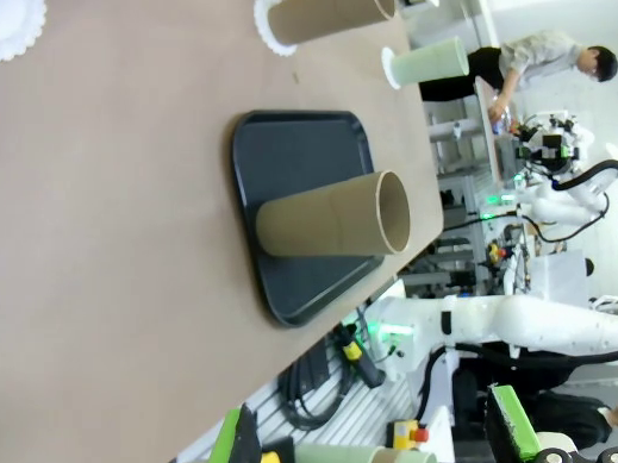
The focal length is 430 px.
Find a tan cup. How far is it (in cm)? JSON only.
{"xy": [355, 217], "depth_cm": 40.6}
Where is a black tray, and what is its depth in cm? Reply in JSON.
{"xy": [289, 154], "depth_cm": 55.1}
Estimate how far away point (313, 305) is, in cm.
56.3
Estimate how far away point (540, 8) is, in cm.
329.4
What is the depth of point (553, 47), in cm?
203.8
